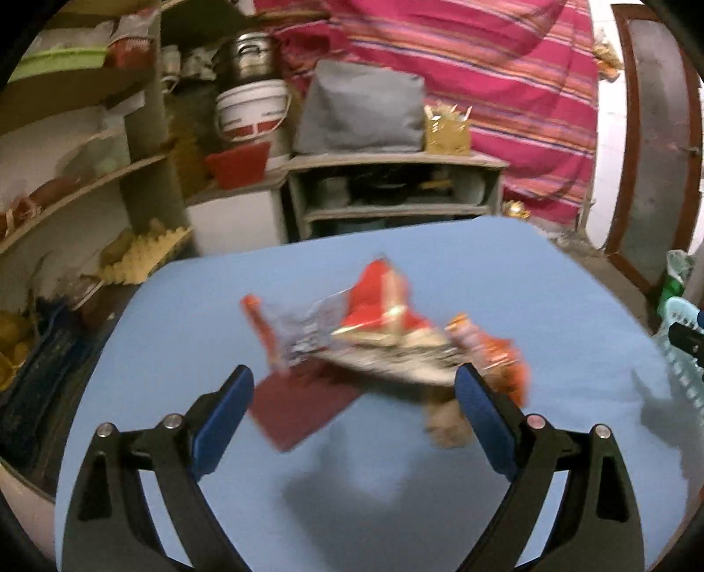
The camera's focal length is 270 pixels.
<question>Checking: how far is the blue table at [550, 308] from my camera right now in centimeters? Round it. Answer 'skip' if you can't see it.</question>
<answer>~26cm</answer>
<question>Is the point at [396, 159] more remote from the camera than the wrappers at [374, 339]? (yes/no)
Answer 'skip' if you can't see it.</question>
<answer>yes</answer>
